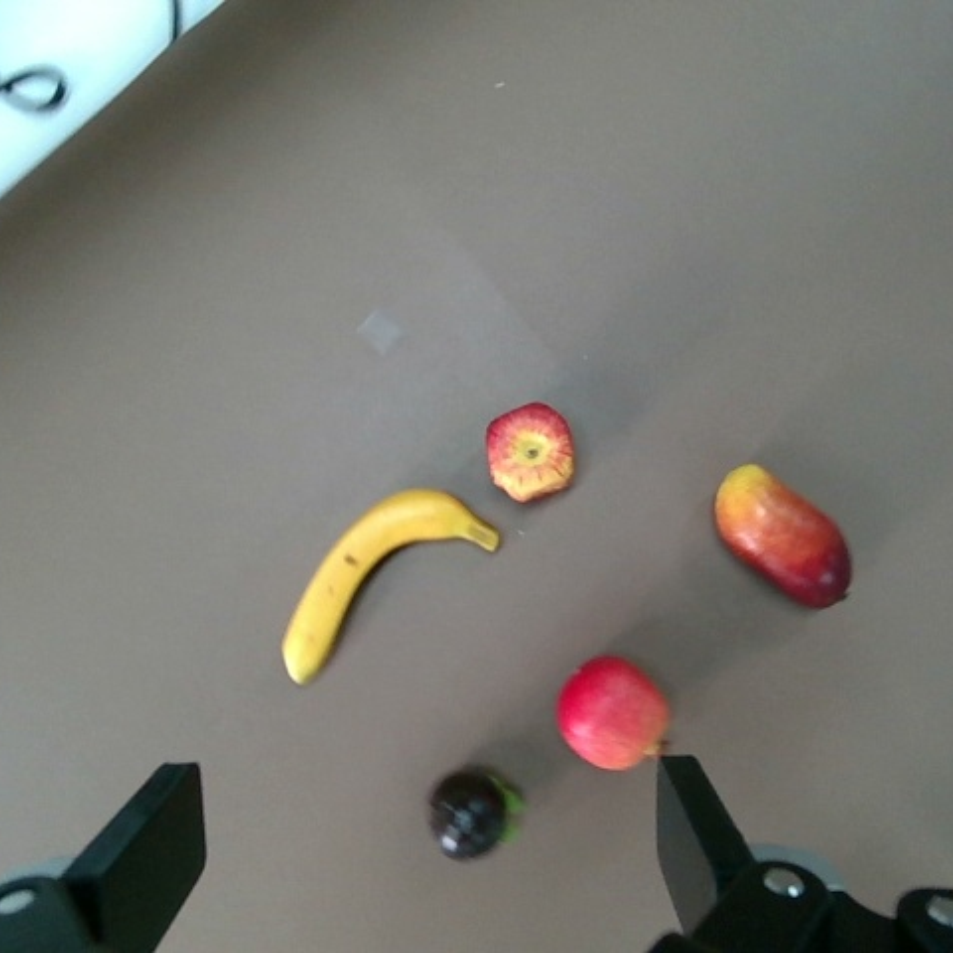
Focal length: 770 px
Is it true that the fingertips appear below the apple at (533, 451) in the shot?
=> yes
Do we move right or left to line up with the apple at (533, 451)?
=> right
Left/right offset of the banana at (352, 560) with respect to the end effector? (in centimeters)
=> left: 8.7
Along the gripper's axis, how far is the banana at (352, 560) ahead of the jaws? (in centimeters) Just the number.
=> 39.6
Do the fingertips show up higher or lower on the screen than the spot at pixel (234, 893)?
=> higher
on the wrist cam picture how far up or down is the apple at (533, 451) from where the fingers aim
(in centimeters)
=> up: 5.2
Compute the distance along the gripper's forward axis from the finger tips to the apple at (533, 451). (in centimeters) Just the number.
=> 38.4
